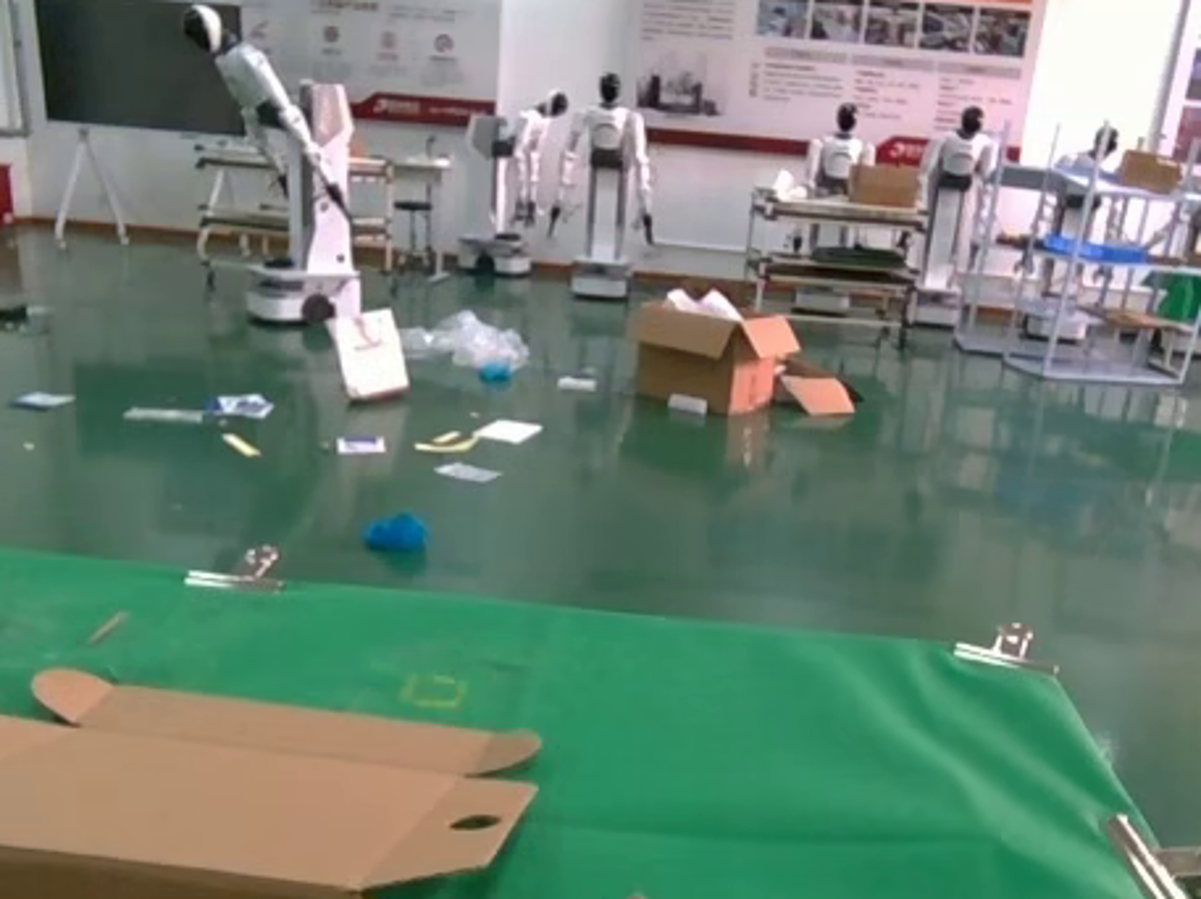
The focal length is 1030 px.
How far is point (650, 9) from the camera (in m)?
6.190
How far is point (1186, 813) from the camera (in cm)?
194.3
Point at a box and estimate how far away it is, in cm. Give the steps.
Location: (721, 361)
Edge pixels: (641, 353), (774, 368)
Span in the image = √((774 - 641)² + (368 - 353)²) = 134 px
Physical span ≈ 58.0 cm
Depth = focal length · physical span / span in the image = 1030 · 58.0 / 134 = 445.8 cm
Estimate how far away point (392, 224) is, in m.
6.301
